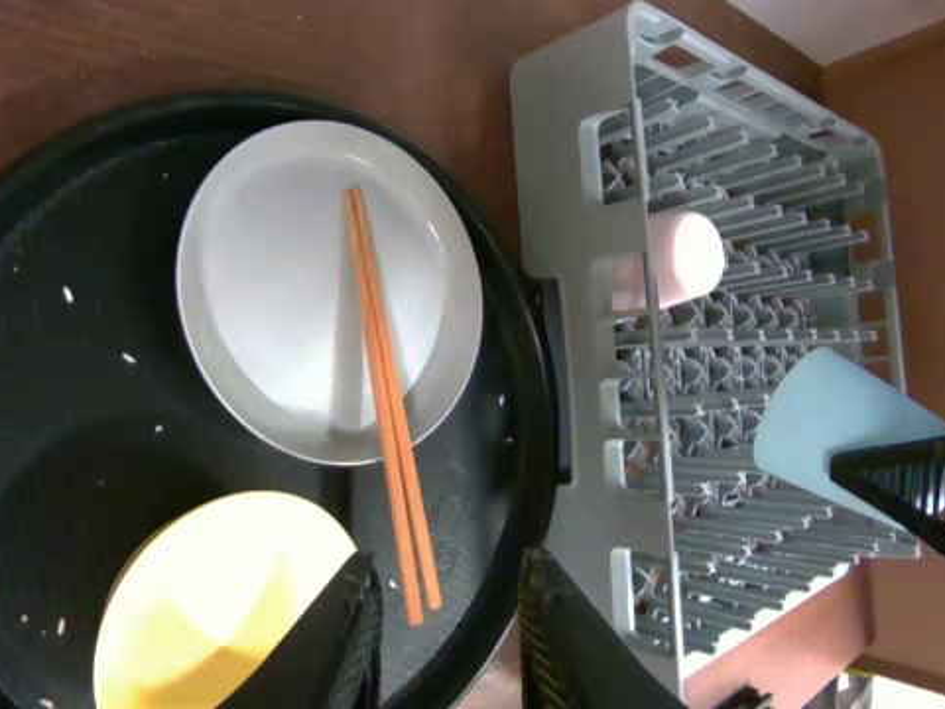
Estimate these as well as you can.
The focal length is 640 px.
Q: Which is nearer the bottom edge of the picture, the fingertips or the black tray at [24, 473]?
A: The fingertips.
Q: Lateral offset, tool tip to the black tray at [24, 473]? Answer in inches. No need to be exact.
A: Left 7 inches.
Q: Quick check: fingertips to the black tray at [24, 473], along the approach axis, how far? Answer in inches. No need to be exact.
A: 6 inches.
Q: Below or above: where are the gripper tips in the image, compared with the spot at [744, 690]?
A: Above.
